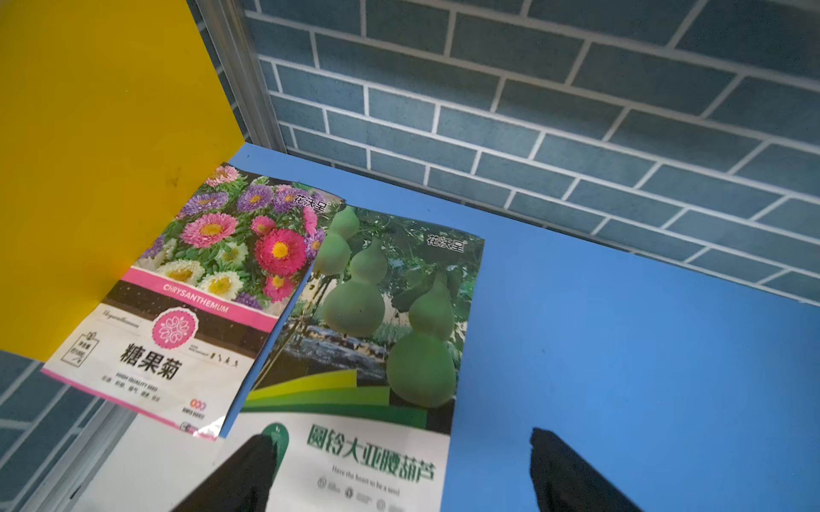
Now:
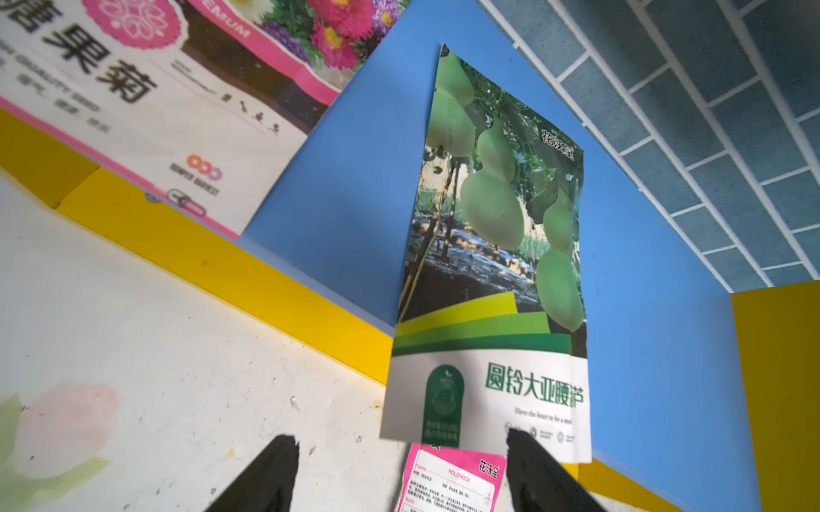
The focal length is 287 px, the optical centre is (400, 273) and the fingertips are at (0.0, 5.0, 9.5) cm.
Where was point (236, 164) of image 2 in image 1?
[213, 395]
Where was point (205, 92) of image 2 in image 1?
[203, 356]
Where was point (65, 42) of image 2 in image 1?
[146, 362]
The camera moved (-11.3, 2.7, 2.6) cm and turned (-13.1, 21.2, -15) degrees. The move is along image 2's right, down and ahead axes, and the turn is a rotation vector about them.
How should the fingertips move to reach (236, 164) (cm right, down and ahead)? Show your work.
Same point in image 1: (213, 395)
Lens distortion: small
Without the rotation = (213, 395) rotated by (13.1, -21.2, 15) degrees = (-7, 272)
Parallax in x = -7 - 236 = -243 px
Pixels from centre = -7 - 400 = -407 px
Depth = (focal length · move right - pixels from centre · move ahead) / parallax = (287 · (-11.3) - (-407) · 2.6) / (-243) = (-3243.1 - (-1058.2)) / (-243) = -2184.9 / (-243) = 9.0 cm
Right of the camera ≈ -5.1 cm
Down from the camera ≈ -3.2 cm
From the fingertips = (right, down, depth) - fingertips = (-5.1, -3.2, 9.0) - (0.0, 5.0, 9.5) = (-5.1, -8.2, -0.5) cm
Is that point where the fingertips would close? no
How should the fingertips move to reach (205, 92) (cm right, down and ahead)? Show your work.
Same point in image 1: (203, 356)
Lens distortion: small
Without the rotation = (203, 356) rotated by (13.1, -21.2, 15) degrees = (-25, 216)
Parallax in x = -25 - 205 = -230 px
Pixels from centre = -25 - 400 = -425 px
Depth = (focal length · move right - pixels from centre · move ahead) / parallax = (287 · (-11.3) - (-425) · 2.6) / (-230) = (-3243.1 - (-1105)) / (-230) = -2138.1 / (-230) = 9.3 cm
Right of the camera ≈ -6.3 cm
Down from the camera ≈ -5.5 cm
From the fingertips = (right, down, depth) - fingertips = (-6.3, -5.5, 9.3) - (0.0, 5.0, 9.5) = (-6.3, -10.5, -0.2) cm
Is that point where the fingertips would close? no
